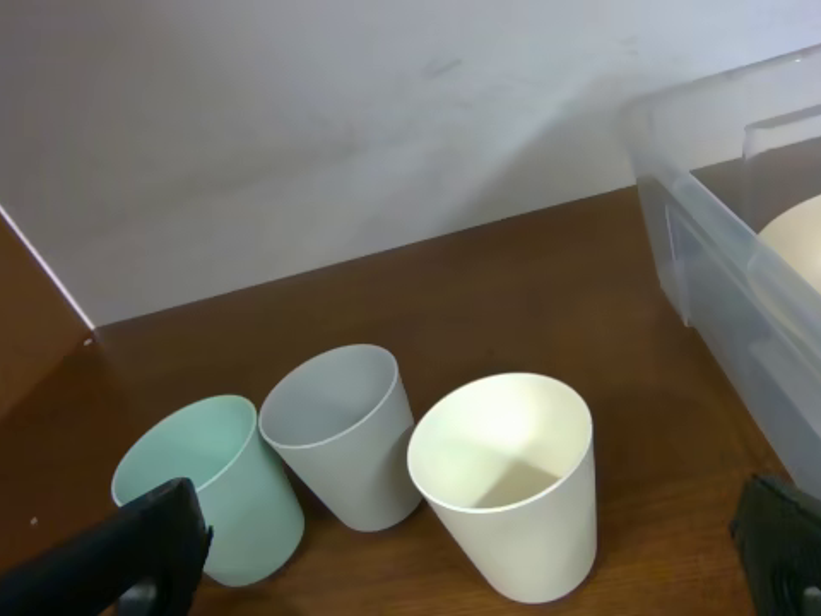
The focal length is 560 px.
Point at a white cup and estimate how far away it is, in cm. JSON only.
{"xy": [502, 462], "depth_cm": 27.5}
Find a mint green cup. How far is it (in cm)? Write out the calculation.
Position in the image: (202, 445)
Opposite edges: (151, 428), (298, 541)
Span in pixels = sqrt((298 - 151)^2 + (541 - 428)^2) = 185 px
Real span: about 10.2 cm
Depth = focal length * real span / span in pixels = 560 * 10.2 / 185 = 30.9 cm
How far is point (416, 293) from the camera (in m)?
0.536
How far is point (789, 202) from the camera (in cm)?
41.4
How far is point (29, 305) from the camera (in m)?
0.626
